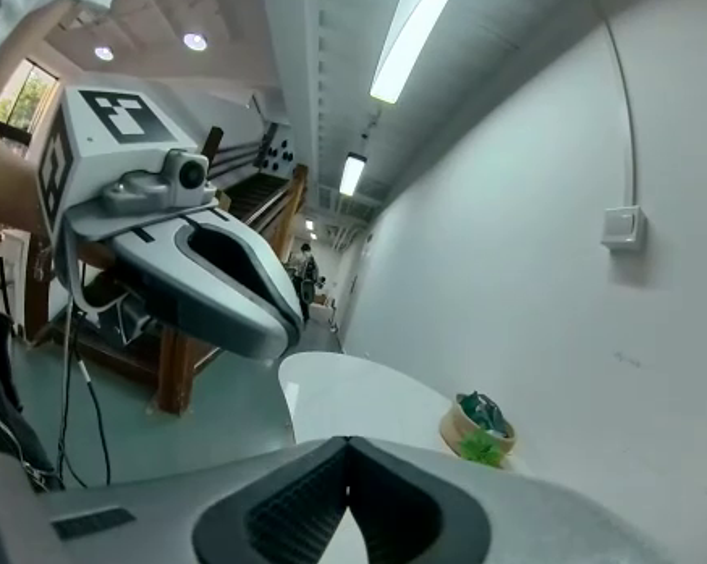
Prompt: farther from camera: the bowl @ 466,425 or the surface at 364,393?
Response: I'd go with the surface at 364,393.

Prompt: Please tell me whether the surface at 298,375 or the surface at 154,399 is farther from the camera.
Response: Looks like the surface at 154,399.

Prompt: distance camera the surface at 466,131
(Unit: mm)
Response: Around 1484 millimeters.

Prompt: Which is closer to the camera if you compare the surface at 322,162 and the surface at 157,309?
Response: I'd say the surface at 157,309.

